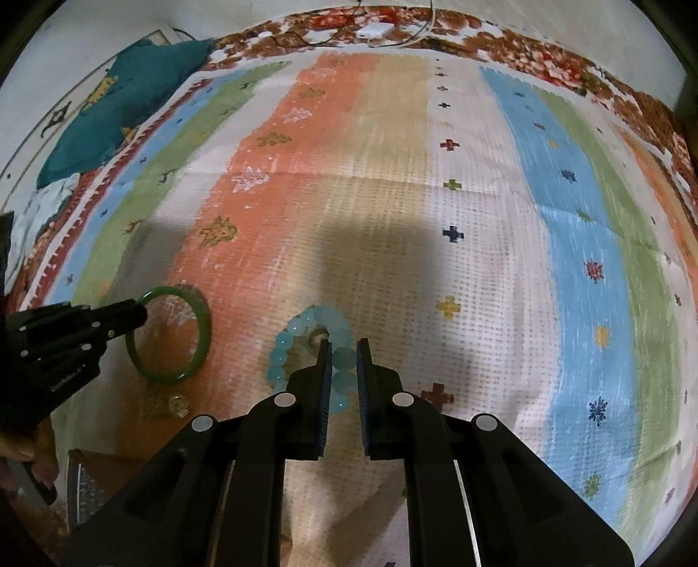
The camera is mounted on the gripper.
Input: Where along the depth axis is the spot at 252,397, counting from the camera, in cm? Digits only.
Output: 15.1
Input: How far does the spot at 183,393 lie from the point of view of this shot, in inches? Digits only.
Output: 6.1
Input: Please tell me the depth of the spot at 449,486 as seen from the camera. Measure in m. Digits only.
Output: 0.042
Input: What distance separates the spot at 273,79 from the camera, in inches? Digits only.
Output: 14.5
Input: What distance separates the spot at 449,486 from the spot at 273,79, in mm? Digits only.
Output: 552
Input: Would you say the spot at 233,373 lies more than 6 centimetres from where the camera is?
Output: yes
